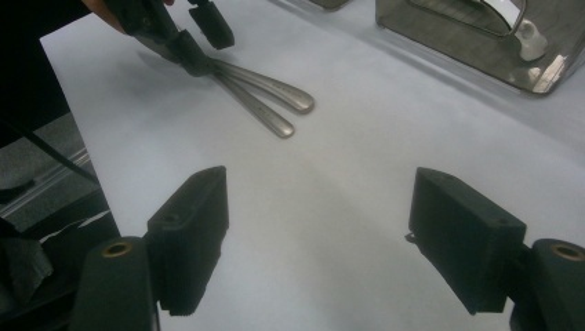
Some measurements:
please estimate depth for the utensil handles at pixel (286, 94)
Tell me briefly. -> Looks like 244 millimeters.
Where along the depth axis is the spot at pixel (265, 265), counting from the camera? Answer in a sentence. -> I'd estimate 173 millimeters.
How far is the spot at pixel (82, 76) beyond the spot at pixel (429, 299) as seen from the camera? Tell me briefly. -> Around 178 millimeters deeper.
